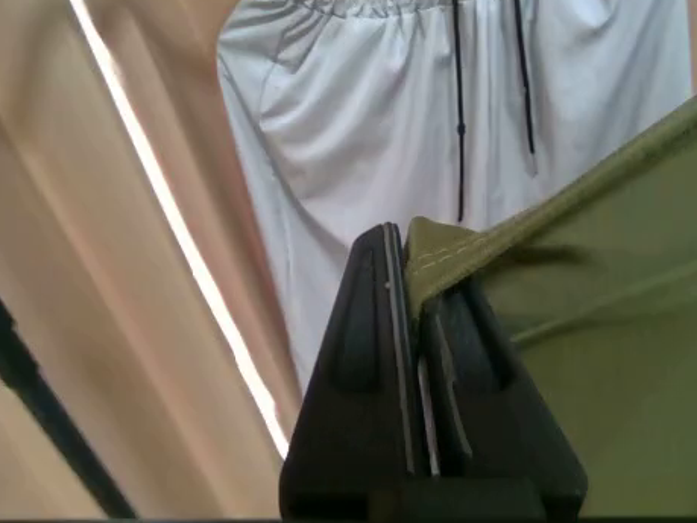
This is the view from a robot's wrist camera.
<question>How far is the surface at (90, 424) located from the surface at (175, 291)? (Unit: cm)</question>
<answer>Around 20.4 centimetres</answer>
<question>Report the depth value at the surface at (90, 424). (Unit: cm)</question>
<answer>Around 62.4 centimetres</answer>
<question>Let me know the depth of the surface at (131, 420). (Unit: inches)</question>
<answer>Around 26.1 inches</answer>
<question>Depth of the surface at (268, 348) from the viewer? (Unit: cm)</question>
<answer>Around 67.8 centimetres</answer>
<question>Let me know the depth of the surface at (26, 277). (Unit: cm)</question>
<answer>Around 55.2 centimetres</answer>
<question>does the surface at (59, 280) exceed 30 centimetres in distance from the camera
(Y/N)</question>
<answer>Y</answer>
